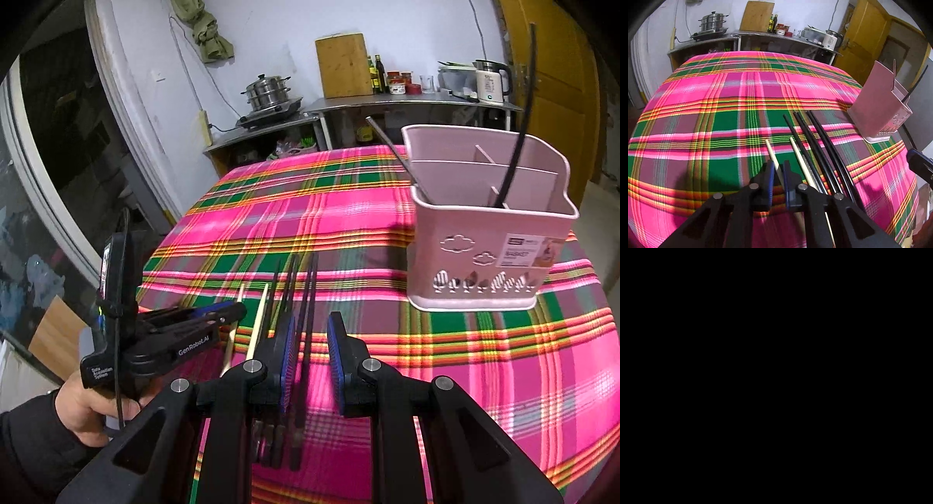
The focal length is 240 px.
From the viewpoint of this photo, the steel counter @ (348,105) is 38 inches away.
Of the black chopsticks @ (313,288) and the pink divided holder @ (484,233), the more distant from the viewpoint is the black chopsticks.
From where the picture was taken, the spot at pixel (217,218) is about 17 inches away.
